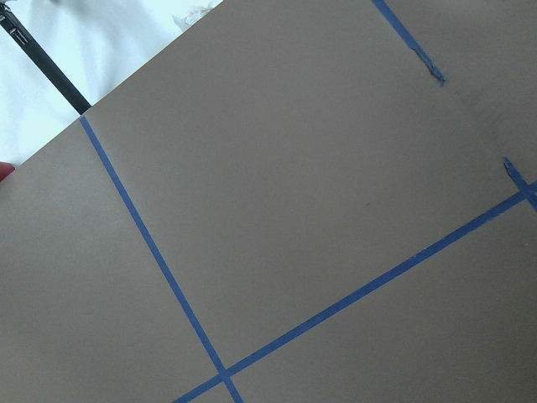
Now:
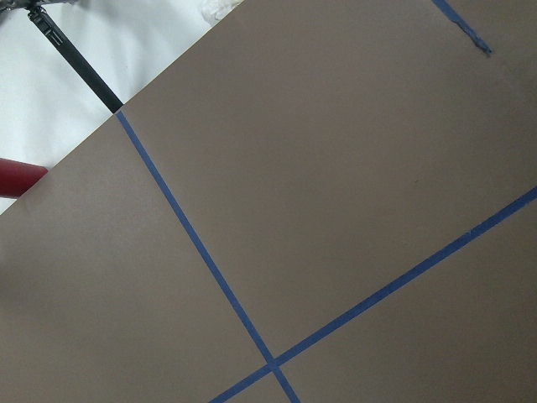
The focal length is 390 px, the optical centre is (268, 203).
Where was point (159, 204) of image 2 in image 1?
[120, 212]
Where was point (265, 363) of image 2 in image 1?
[217, 373]
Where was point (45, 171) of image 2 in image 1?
[12, 169]
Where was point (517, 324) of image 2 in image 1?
[454, 346]
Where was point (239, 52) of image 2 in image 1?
[204, 64]
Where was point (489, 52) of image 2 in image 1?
[443, 81]
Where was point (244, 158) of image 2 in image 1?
[204, 171]
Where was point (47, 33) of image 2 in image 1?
[11, 32]
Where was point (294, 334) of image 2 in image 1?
[245, 346]
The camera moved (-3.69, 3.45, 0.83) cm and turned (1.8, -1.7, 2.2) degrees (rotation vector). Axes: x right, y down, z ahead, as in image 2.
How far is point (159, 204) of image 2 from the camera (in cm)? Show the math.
In image 1: (120, 212)
Lens distortion: small
Without the rotation = (120, 212) rotated by (-1.8, 1.7, -2.2) degrees = (134, 230)
Shift in y = 230 − 204 = 26 px
Pixels from centre = 230 − 203 = 27 px
Depth = (focal length × move down − pixels from centre × move ahead) / shift = (390 × 3.45 − 27 × 0.83) / 26 = (1345.5 − 22.41) / 26 = 1323.09 / 26 = 50.9 cm
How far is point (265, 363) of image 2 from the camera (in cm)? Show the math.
In image 1: (217, 373)
Lens distortion: small
Without the rotation = (217, 373) rotated by (-1.8, 1.7, -2.2) degrees = (235, 389)
Shift in x = 235 − 265 = -30 px
Pixels from centre = 235 − 268 = -33 px
Depth = (focal length × move right − pixels from centre × move ahead) / shift = (390 × (-3.69) − (-33) × 0.83) / (-30) = (-1439.1 − (-27.39)) / (-30) = -1411.71 / (-30) = 47.1 cm
